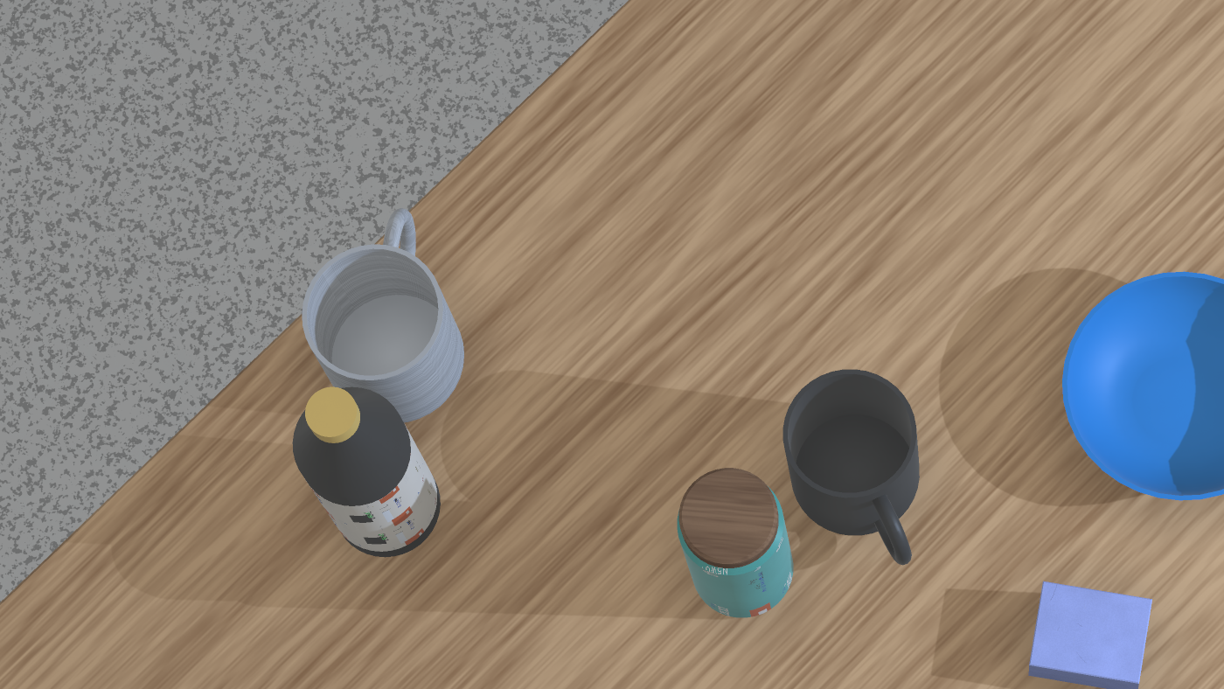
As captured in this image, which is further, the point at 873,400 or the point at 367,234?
the point at 367,234

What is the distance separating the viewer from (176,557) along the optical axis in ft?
7.813

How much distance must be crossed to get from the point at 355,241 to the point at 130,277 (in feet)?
0.631

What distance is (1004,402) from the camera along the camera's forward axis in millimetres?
2359

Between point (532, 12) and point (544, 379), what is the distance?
0.887 metres

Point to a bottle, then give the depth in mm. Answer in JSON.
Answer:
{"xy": [366, 470], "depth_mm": 2216}

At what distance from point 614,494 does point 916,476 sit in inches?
7.51

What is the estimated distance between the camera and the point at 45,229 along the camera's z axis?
321.0 centimetres

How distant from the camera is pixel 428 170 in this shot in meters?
3.193

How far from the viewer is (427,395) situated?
7.753 feet

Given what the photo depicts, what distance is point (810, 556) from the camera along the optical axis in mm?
2342

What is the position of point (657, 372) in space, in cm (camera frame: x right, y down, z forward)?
(2.8, 1.8, 238.6)

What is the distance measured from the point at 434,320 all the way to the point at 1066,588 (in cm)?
43.6

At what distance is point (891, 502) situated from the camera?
2.294 metres

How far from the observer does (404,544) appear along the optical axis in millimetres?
2350

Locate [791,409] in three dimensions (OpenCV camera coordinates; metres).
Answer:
(0.108, 0.039, 2.275)

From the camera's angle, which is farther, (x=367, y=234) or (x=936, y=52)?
(x=367, y=234)
